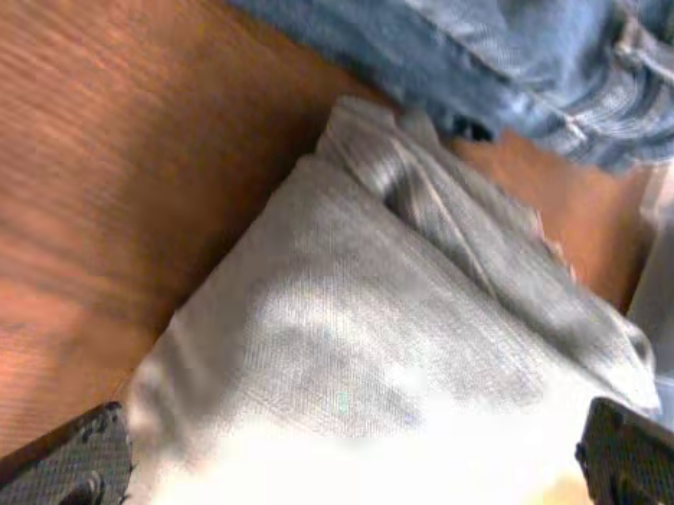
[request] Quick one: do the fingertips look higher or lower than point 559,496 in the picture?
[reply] In the picture, the fingertips appear higher than point 559,496.
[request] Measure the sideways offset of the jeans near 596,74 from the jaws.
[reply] Just about 8.5 cm to the right.
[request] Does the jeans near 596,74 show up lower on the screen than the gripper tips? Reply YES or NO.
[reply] NO.
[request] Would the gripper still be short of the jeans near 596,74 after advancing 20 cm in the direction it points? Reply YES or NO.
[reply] NO
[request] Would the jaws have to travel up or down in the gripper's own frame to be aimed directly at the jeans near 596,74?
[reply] Go up.
